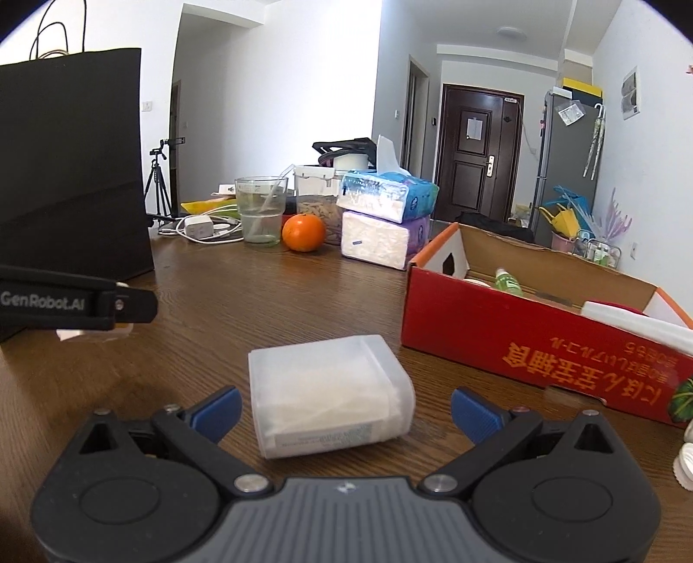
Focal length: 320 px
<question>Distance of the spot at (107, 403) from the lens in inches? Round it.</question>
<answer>7 inches.</answer>
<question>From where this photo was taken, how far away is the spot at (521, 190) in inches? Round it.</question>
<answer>149 inches.</answer>
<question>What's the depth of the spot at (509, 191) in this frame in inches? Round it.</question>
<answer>153 inches.</answer>
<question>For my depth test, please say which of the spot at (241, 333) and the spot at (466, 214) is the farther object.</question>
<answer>The spot at (466, 214).</answer>
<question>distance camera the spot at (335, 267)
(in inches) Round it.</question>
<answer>17 inches.</answer>
